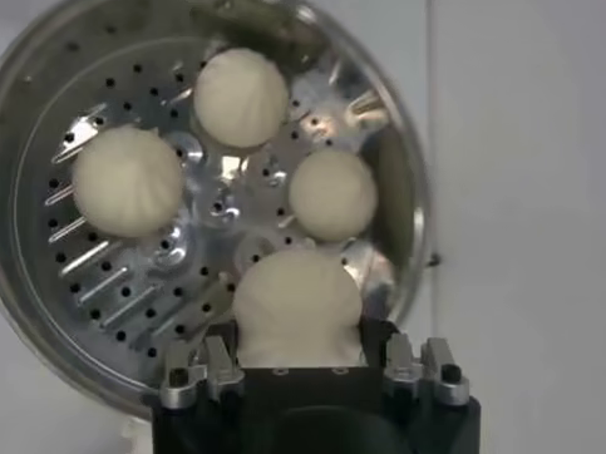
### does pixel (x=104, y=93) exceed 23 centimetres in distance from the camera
yes

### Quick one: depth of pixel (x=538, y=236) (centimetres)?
61.8 centimetres

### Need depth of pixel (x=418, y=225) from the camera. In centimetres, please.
31.4 centimetres

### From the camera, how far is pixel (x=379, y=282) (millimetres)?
323 millimetres

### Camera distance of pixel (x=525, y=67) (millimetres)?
648 millimetres

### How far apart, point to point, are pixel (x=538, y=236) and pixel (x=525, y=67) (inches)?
10.2 inches

